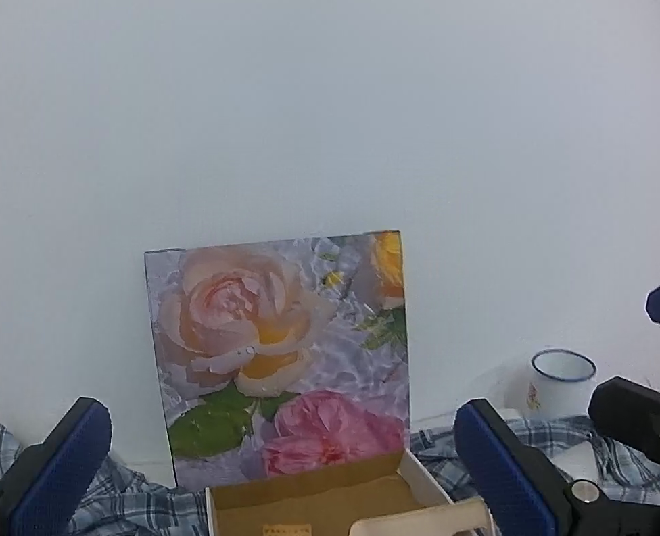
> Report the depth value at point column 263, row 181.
Approx. 0.460 metres
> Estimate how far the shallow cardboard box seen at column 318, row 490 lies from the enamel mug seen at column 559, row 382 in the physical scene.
Approx. 0.353 metres
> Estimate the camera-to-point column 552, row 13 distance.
Approx. 0.532 metres
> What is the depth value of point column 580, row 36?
Approx. 0.557 metres
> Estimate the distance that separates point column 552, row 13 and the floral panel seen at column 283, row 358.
Approx. 0.692 metres
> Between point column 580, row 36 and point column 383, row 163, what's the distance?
Approx. 0.486 metres
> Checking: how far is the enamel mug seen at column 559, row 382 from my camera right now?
Approx. 0.500 metres
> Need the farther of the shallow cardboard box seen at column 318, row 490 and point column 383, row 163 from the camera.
Point column 383, row 163
